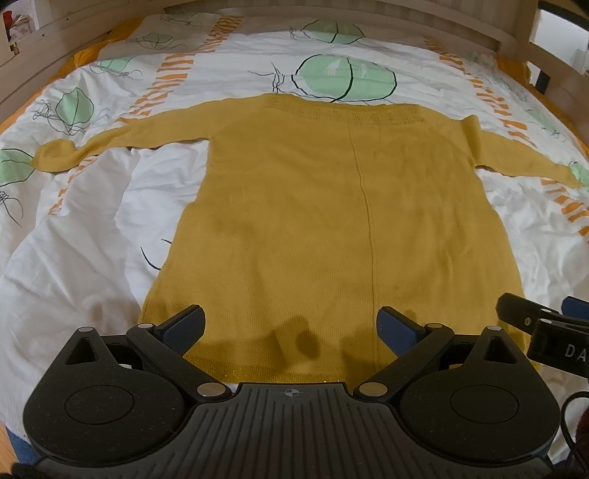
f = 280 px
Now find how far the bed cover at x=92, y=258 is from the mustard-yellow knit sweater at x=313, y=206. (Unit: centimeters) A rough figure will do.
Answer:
Around 24 centimeters, point to point.
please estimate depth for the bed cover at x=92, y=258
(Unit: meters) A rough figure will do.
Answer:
I'd say 0.22 meters.
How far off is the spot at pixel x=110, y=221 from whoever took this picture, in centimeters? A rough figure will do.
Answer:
About 27 centimeters from the camera.
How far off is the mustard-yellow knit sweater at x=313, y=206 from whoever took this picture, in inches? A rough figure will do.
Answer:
Roughly 11 inches.
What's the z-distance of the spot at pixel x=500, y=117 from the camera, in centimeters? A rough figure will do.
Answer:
Around 46 centimeters.
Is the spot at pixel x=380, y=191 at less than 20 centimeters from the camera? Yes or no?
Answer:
No.
